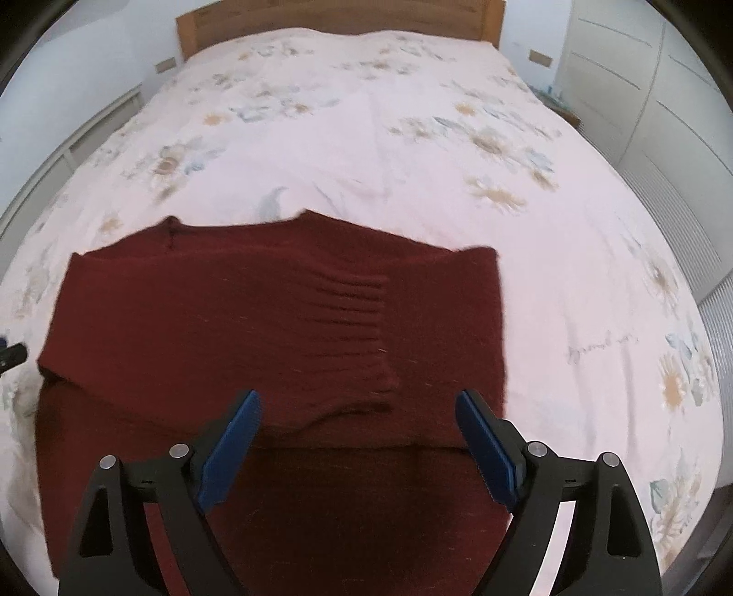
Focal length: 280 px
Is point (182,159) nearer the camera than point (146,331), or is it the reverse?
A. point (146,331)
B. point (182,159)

A

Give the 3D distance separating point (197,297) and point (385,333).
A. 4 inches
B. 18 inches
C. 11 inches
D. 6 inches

D

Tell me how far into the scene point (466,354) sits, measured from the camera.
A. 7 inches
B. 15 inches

A

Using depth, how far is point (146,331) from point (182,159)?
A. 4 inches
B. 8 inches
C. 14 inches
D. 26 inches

C

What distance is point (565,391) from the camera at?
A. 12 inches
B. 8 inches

B

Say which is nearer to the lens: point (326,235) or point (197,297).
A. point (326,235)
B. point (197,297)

B

